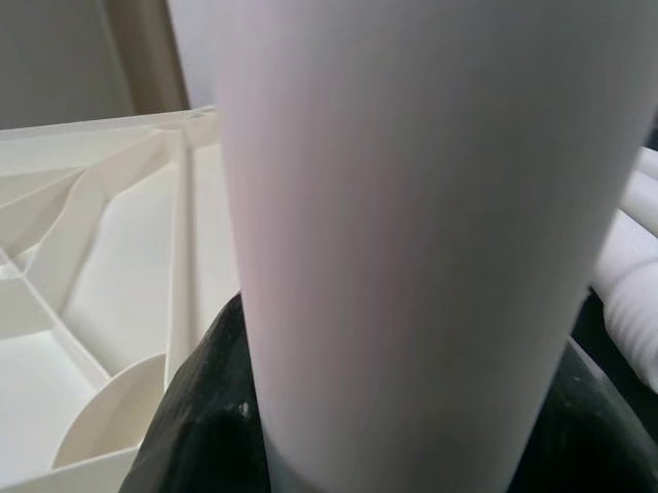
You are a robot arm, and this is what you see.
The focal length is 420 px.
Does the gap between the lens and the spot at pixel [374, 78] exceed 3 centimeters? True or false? true
